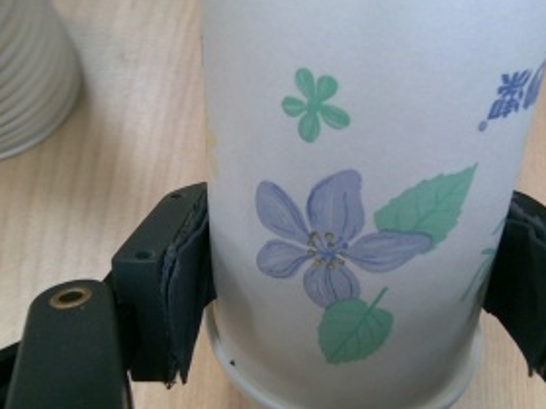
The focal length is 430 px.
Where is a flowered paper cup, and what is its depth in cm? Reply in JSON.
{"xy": [376, 69], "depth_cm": 4.6}
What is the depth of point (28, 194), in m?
0.154
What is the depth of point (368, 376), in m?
0.066
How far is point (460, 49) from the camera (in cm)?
4.6
